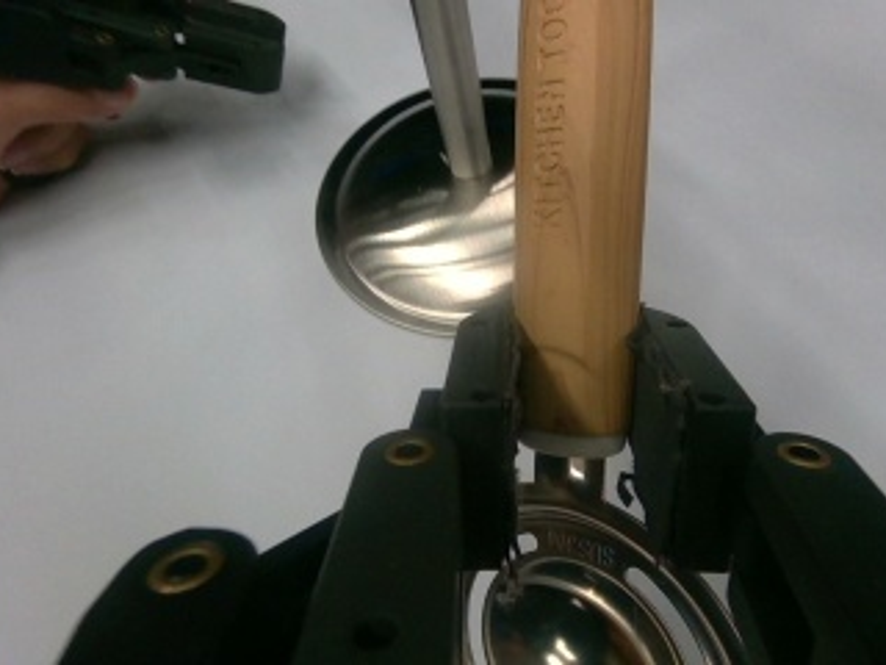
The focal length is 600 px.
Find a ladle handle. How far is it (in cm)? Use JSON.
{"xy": [436, 34], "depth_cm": 19.7}
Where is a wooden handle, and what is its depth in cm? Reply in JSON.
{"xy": [582, 78], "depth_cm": 9.0}
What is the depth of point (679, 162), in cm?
27.6
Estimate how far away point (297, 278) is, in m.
0.263
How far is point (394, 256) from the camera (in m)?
0.260
